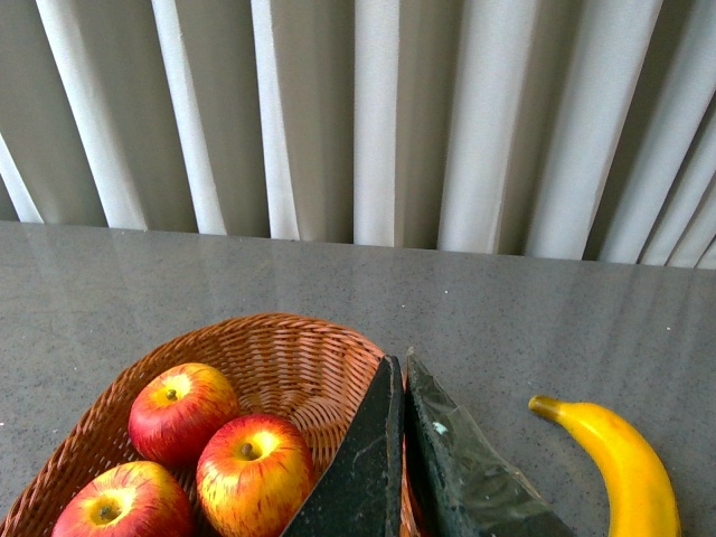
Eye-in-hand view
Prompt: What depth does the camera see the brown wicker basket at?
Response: 39.9cm.

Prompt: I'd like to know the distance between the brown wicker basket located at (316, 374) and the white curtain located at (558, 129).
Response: 44.1cm.

